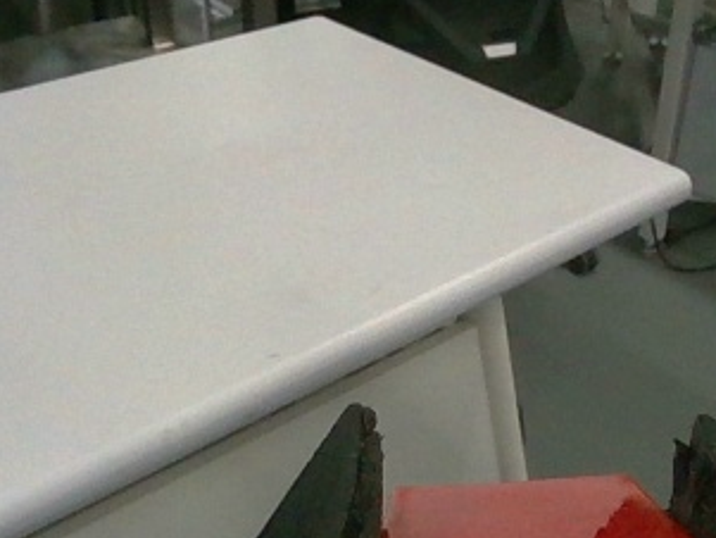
Query: How far does the worktop near x=82, y=239 lie from the point of view of this shot?
Result: approx. 0.650 m
Query: Tell me the distance from the viewpoint to pixel x=524, y=517.
Result: approx. 0.092 m
Query: Is pixel x=44, y=377 further back in the scene than pixel x=486, y=524? Answer yes or no.
Result: yes
Query: From the camera, how far is pixel x=474, y=513?
Result: approx. 0.093 m
